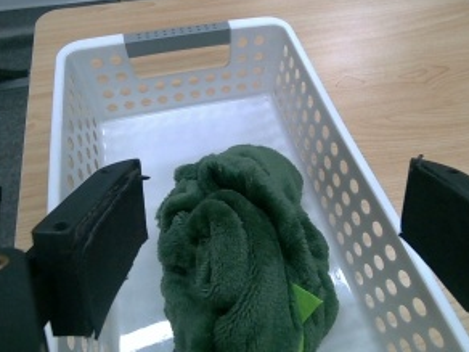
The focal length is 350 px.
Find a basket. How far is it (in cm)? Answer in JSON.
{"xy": [167, 118], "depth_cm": 30.4}
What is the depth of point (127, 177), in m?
0.089
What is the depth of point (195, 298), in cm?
16.9
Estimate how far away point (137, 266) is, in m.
0.233
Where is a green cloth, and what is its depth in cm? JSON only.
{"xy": [243, 246], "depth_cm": 14.7}
